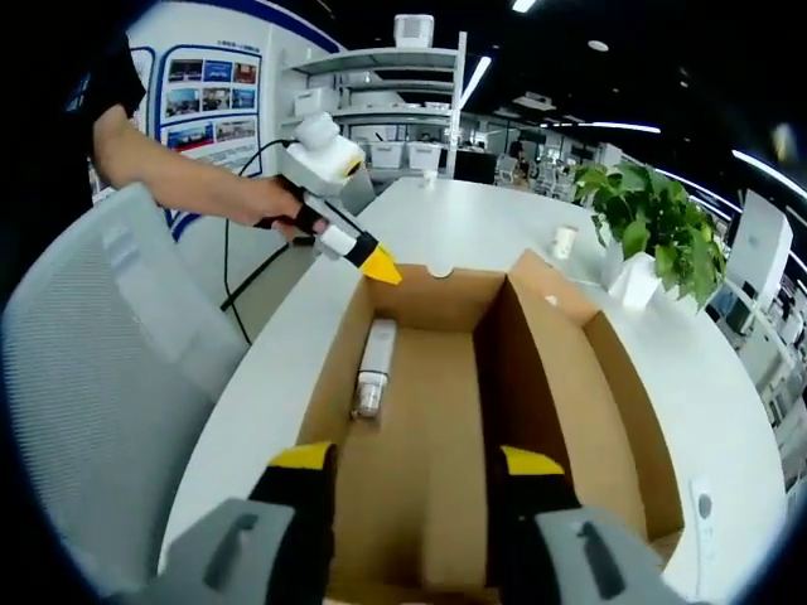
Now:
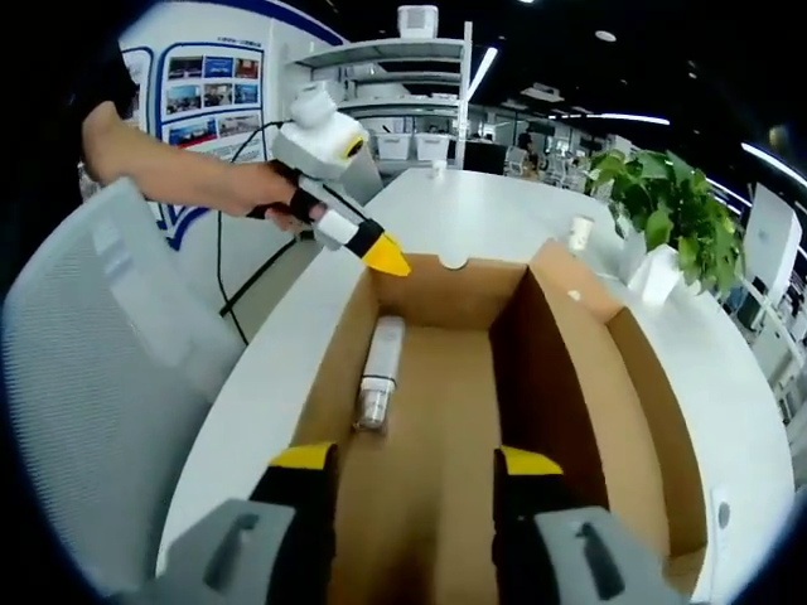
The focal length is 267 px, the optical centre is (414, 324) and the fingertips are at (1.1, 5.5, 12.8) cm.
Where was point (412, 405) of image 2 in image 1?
[404, 400]
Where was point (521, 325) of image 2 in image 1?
[500, 328]
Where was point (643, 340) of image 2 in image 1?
[617, 342]
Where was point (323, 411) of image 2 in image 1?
[325, 405]
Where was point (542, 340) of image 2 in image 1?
[517, 343]
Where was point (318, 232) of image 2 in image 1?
[320, 244]
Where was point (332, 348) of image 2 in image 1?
[333, 350]
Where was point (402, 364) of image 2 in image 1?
[395, 361]
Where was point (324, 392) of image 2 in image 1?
[326, 389]
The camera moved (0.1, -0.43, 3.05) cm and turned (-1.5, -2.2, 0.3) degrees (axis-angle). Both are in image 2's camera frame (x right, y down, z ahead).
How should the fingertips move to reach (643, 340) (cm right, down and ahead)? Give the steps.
Same point in image 1: (617, 342)
Lens distortion: too large to triangulate
Depth by eye: about 21.6 cm
Right of the camera: about 25.6 cm
Down from the camera: about 1.8 cm
From the fingertips = (right, down, depth) - fingertips = (25.6, 1.8, 21.6) - (1.1, 5.5, 12.8) = (24.5, -3.7, 8.8) cm
Between the fingers? no
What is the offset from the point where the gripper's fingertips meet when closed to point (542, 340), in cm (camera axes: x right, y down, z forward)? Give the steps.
Same point in image 1: (517, 343)
Lens distortion: too large to triangulate
Depth by eye: about 19.5 cm
Right of the camera: about 10.2 cm
Down from the camera: about 1.3 cm
From the fingertips = (right, down, depth) - fingertips = (10.2, 1.3, 19.5) - (1.1, 5.5, 12.8) = (9.1, -4.2, 6.7) cm
Between the fingers? no
